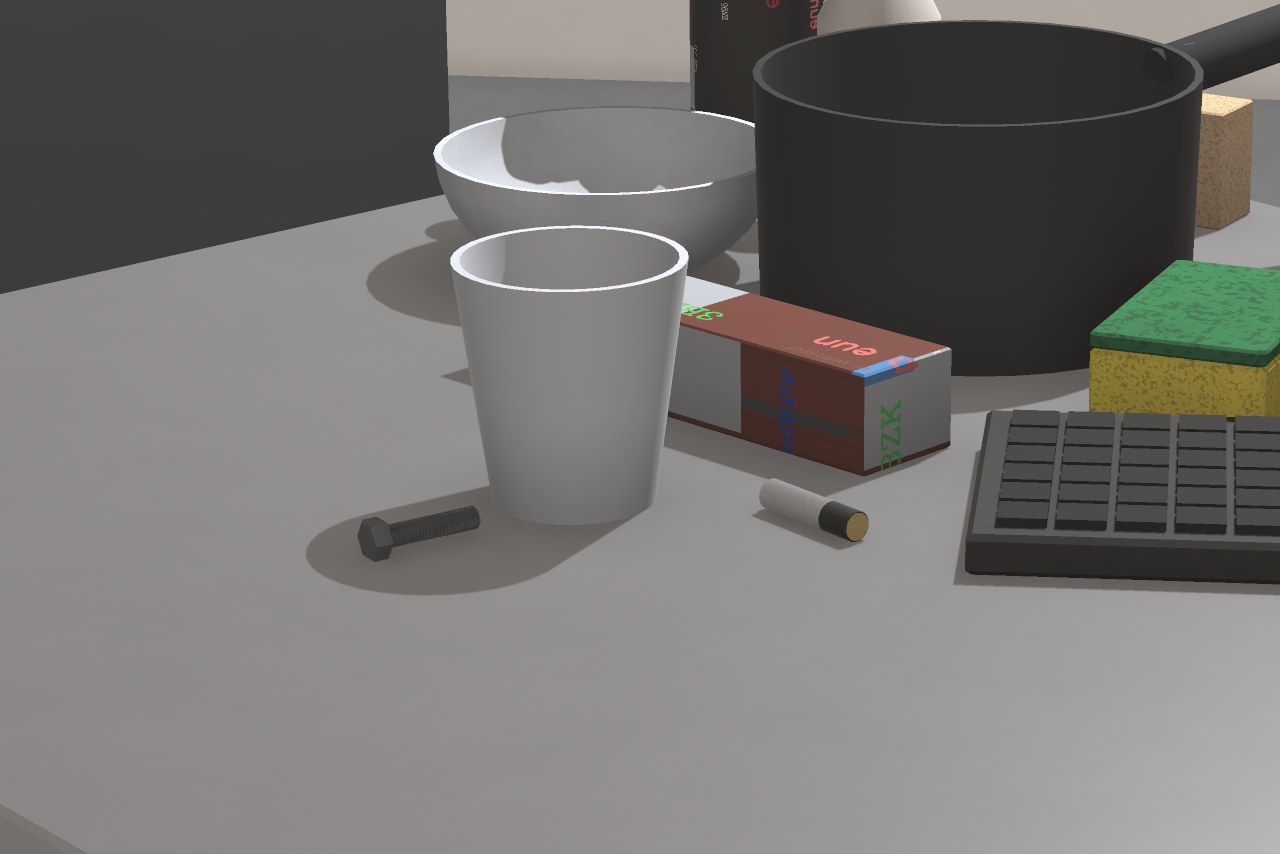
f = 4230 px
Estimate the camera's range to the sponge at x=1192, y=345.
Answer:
1.46 m
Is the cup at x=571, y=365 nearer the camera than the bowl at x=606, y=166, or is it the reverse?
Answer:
the cup
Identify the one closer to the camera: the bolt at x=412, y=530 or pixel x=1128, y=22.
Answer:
the bolt at x=412, y=530
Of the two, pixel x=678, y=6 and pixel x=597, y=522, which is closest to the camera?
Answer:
pixel x=597, y=522
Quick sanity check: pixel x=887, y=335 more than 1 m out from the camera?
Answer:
yes
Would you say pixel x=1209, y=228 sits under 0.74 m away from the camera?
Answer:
no
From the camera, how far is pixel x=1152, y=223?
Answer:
1.56 m
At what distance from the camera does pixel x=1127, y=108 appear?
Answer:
1.66 m
